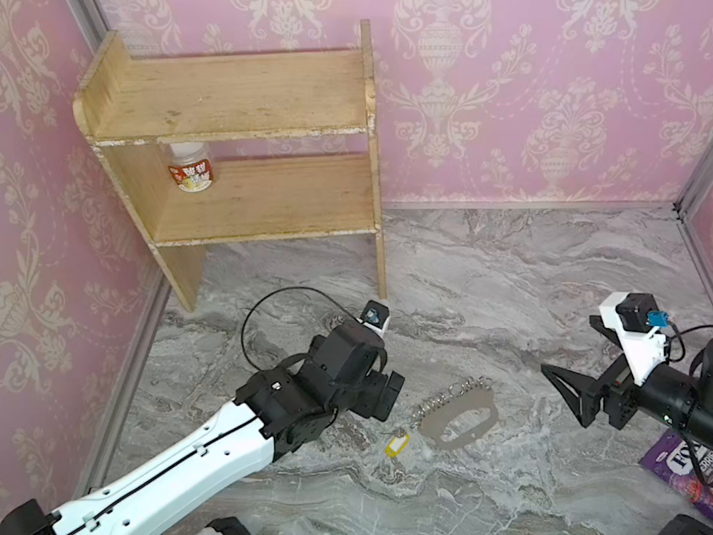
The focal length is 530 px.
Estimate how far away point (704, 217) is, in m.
1.220
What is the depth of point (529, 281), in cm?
109.9
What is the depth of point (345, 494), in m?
0.826
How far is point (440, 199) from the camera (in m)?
1.266
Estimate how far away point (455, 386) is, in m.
0.937
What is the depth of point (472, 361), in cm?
97.3
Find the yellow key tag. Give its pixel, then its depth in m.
(395, 446), 0.872 m
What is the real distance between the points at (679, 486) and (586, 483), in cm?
13.8
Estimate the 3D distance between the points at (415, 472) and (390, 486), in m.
0.045
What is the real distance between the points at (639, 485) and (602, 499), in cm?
6.6
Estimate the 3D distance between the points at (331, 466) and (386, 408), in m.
0.212
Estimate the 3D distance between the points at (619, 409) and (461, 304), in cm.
53.0
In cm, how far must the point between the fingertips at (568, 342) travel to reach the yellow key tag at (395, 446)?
38.0
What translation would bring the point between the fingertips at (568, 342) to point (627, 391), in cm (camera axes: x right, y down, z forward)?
3.2, 3.5, -9.6
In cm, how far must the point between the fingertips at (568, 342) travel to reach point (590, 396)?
10.9
